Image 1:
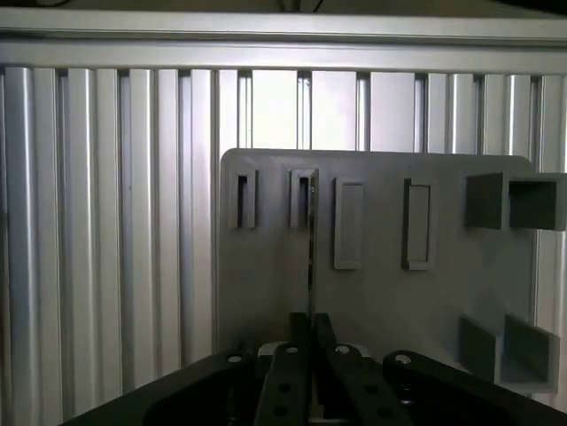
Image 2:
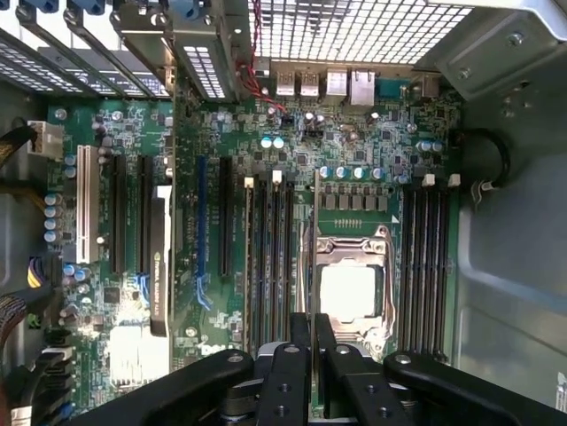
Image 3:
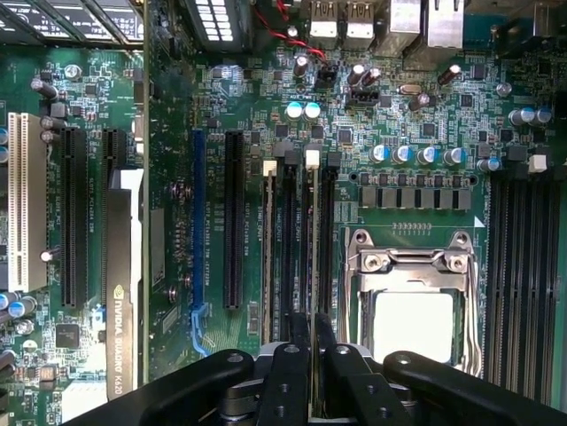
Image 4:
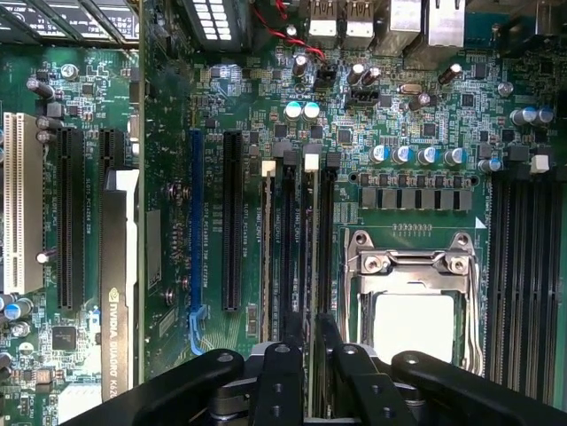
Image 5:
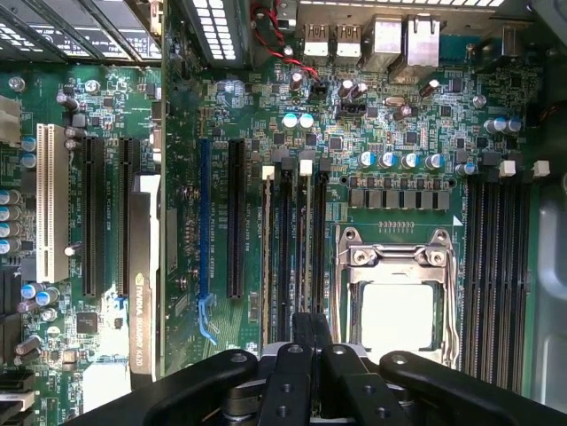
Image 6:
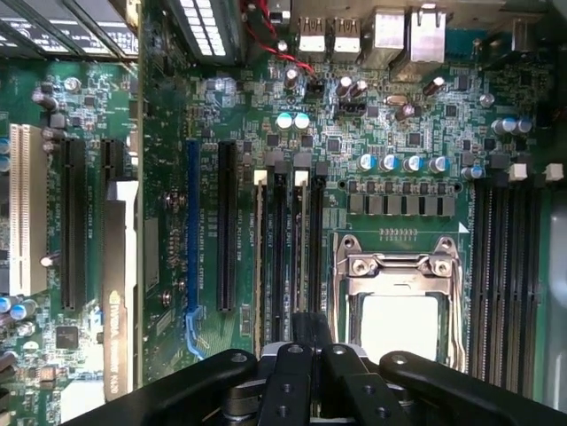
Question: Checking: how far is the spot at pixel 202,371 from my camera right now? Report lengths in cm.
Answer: It's 9.6 cm away.

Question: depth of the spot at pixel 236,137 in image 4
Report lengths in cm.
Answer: 17.6 cm from the camera.

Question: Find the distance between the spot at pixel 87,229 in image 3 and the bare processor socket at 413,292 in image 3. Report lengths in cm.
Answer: That's roughly 17.4 cm.

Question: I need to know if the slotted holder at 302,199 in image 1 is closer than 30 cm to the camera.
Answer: yes

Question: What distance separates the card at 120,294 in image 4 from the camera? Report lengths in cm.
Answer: It's 11.2 cm away.

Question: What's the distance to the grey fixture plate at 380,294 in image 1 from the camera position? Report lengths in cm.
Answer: 23.0 cm.

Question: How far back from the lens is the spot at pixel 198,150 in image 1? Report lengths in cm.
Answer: Roughly 23.1 cm.

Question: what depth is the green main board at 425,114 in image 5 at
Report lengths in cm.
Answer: 20.8 cm.

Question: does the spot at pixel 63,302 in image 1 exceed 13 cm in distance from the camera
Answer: yes

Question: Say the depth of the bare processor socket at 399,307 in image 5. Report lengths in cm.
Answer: It's roughly 20.4 cm from the lens.

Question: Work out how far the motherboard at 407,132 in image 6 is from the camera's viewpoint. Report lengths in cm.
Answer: Around 19.5 cm.

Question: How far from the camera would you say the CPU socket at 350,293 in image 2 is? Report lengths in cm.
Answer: The depth is 27.0 cm.

